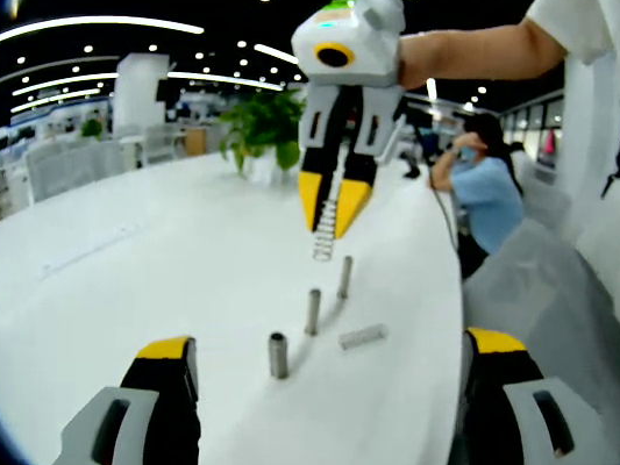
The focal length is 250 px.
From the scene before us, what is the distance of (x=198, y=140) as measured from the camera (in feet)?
12.782

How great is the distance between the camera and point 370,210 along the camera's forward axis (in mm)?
620

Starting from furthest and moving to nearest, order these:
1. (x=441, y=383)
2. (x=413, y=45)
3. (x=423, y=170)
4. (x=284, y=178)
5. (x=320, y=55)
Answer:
1. (x=423, y=170)
2. (x=284, y=178)
3. (x=441, y=383)
4. (x=413, y=45)
5. (x=320, y=55)

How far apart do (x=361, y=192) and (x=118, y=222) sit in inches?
21.01

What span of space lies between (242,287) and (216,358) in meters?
0.118

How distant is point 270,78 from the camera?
5415 millimetres

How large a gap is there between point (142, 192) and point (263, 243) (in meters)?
0.486

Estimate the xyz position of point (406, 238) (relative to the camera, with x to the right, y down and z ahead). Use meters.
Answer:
(0.202, 0.014, 0.491)

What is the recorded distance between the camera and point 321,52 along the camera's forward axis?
13.5 centimetres

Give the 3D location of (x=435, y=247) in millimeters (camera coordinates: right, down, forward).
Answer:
(260, 32, 466)

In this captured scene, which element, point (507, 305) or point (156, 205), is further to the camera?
point (156, 205)

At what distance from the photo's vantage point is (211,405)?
0.532 ft

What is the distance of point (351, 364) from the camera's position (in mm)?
219

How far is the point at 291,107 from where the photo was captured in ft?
2.089

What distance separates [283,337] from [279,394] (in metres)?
0.062

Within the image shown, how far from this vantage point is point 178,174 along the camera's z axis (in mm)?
812

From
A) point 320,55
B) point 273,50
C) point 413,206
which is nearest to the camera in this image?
point 320,55

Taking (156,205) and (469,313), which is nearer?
(469,313)

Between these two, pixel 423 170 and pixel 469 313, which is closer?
pixel 469 313

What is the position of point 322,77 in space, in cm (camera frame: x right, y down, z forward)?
(0.9, -12.6, 17.2)

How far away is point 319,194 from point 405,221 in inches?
17.45

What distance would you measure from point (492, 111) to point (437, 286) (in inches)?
272.60

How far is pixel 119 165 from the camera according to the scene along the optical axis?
0.856 meters
